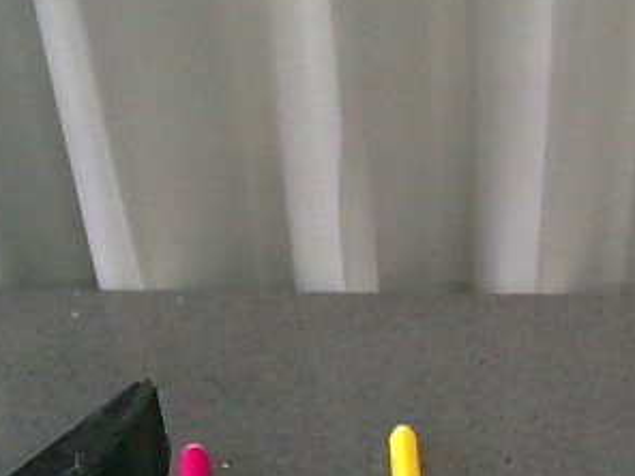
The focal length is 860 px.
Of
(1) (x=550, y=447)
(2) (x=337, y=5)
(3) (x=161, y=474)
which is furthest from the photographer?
(2) (x=337, y=5)

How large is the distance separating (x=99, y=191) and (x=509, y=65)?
308mm

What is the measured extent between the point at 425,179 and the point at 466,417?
20.3cm

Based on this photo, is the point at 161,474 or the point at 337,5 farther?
the point at 337,5

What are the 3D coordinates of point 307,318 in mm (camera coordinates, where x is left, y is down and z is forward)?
(6, 60, 646)

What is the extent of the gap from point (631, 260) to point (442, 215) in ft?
0.52

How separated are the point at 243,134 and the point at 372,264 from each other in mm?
141

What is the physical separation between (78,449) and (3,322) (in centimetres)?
62.1

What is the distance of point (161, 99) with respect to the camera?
0.62 m

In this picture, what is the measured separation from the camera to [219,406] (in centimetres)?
56.3

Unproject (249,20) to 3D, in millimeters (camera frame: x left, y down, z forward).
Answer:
(47, -155, 615)

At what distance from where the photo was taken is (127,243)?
0.67 metres

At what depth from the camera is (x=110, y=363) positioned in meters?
0.62

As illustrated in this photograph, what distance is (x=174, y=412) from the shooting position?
56.3 centimetres

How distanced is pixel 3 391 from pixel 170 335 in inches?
4.48

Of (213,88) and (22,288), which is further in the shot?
(22,288)

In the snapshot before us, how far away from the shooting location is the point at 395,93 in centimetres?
61.1

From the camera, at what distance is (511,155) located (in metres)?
0.60

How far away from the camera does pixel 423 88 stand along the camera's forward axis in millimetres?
618

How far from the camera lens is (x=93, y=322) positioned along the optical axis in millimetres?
662

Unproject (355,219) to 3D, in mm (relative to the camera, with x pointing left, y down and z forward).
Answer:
(-29, -14, 642)

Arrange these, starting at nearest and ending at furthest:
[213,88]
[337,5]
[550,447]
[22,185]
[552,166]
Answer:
1. [550,447]
2. [337,5]
3. [552,166]
4. [213,88]
5. [22,185]

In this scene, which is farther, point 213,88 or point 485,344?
point 213,88
